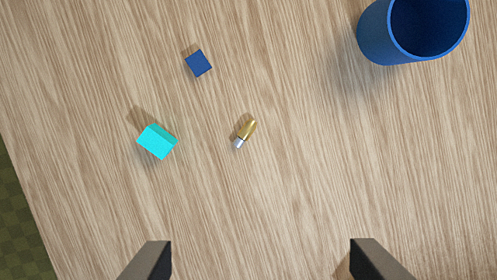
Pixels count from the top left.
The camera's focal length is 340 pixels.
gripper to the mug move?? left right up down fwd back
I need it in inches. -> Right by 7.6 in, up by 5.7 in and forward by 11.2 in
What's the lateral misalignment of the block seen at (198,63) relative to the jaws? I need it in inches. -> Left by 2.4 in
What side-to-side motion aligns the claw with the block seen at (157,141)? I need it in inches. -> Left by 4.2 in
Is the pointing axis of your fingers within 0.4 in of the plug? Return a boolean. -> False
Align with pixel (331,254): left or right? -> Right
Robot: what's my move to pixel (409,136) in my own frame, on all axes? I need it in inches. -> Right by 8.0 in, up by 0.7 in and forward by 11.5 in
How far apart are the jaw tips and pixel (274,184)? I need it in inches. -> Around 11.7 in
